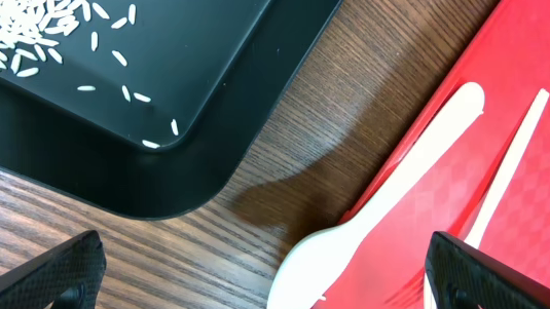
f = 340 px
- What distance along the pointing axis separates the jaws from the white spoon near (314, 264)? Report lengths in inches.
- 1.4 in
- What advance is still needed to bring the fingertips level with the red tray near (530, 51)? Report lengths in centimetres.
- 12.0 cm
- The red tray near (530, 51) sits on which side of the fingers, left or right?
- right
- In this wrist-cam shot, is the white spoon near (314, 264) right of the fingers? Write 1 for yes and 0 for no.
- 1
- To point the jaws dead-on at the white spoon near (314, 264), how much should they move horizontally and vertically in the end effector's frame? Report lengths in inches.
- 0.8 in right, 1.8 in down
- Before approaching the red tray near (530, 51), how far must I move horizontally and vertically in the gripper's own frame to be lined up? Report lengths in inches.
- 5.9 in right, 1.2 in up
